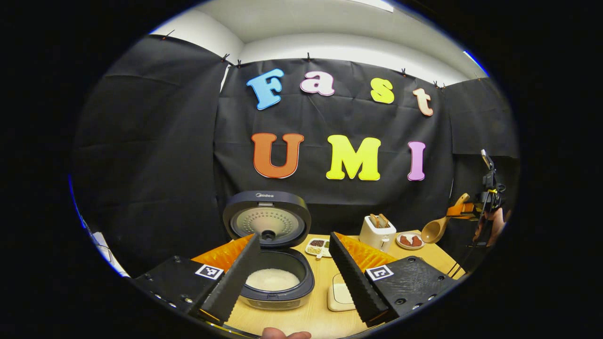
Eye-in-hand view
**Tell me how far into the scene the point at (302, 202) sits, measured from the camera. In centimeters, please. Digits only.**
32.0

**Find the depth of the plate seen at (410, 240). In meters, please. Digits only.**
0.571

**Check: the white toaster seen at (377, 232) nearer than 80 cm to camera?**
yes

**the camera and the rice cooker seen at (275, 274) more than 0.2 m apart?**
yes

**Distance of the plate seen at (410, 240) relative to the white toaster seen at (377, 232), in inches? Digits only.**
12.8

